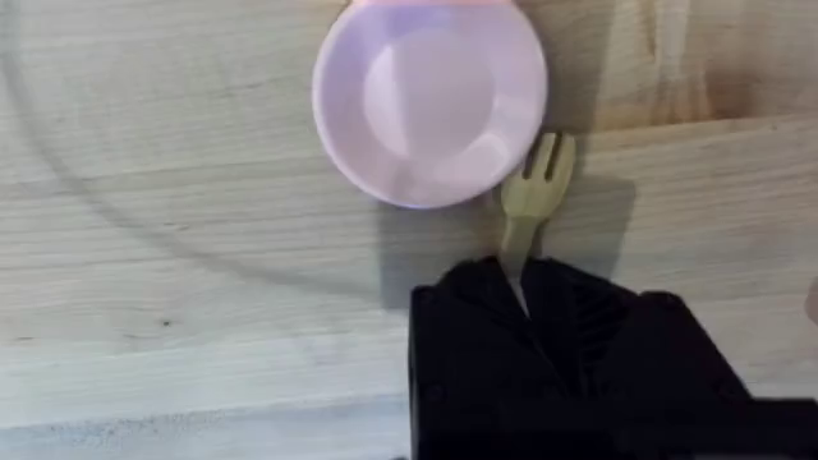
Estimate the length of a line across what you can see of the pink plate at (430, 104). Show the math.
Real span ≈ 7.9 cm
Opposite edges: (312, 104), (545, 104)
Span in the image = 545 - 312 = 233 px
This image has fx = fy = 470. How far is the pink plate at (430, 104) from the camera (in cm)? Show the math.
Distance from the camera = focal length × real span / span in the image = 470 × 7.9 / 233 = 15.9 cm
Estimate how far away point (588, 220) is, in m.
0.199
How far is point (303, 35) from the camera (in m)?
0.156
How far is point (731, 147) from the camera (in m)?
0.184
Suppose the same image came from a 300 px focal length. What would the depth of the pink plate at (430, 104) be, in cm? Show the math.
Distance from the camera = focal length × real span / span in the image = 300 × 7.9 / 233 = 10.2 cm
